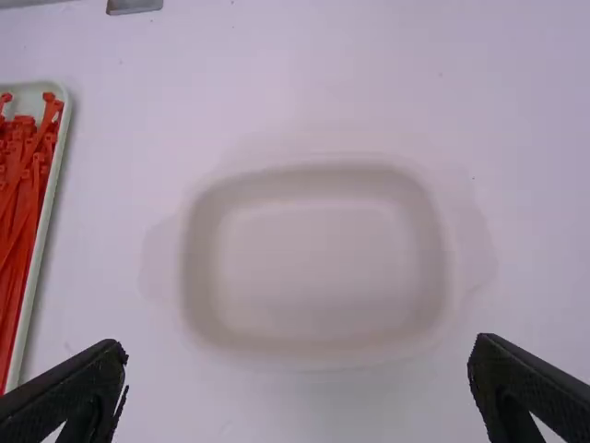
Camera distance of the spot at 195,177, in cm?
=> 31.6 cm
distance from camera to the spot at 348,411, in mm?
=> 245 mm
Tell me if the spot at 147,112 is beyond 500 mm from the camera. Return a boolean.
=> False
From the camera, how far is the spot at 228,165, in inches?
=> 12.5 in
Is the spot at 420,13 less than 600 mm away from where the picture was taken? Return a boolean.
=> True
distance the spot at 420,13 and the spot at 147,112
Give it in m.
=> 0.282 m
